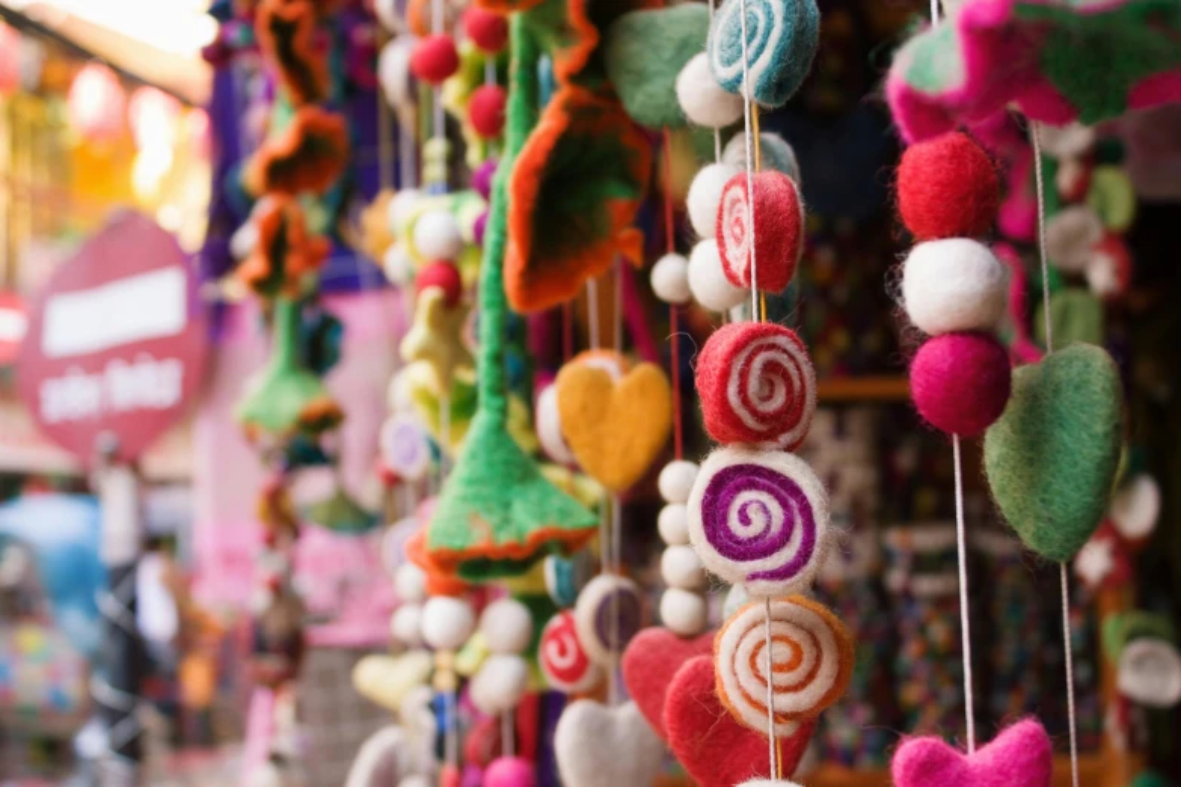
- Planning a pinch grasp on the orange and white swirl lollipop at (x=791, y=662): how wide is it in cm? Number only.
= 4.2
- Hey, how wide's the purple and white swirl lollipop at (x=759, y=520) in cm? Number only.
= 4.0
- Not the length, the width: how wide is the orange felt shape at (x=614, y=419) in cm? Number only.
= 4.3
- Actual length of the green felt heart at (x=1058, y=450), please. Measure in cm. Number only.
= 6.4
- The green felt heart at (x=1058, y=450): how wide in cm? Number only.
= 4.1
